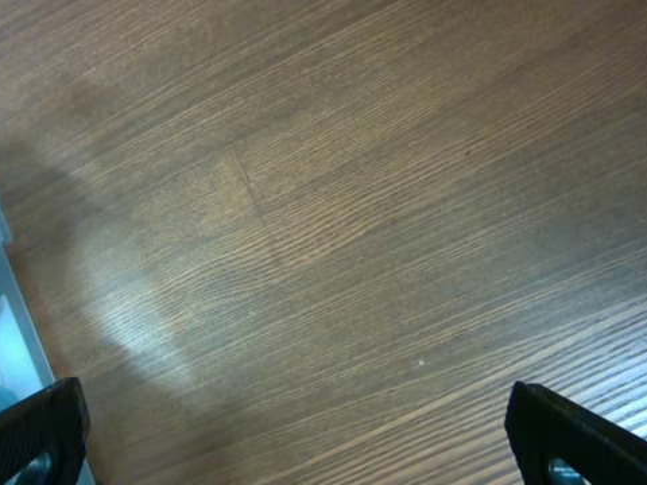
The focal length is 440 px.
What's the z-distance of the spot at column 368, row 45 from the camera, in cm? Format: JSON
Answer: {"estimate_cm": 31.2}
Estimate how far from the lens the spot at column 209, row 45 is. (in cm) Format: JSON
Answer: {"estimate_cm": 32.5}
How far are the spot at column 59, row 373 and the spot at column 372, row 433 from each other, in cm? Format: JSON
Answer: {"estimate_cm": 23.5}
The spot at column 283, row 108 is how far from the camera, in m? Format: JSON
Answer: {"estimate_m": 0.316}
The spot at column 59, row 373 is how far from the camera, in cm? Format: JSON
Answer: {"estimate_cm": 32.1}
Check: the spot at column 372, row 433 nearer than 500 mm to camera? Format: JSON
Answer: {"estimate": true}
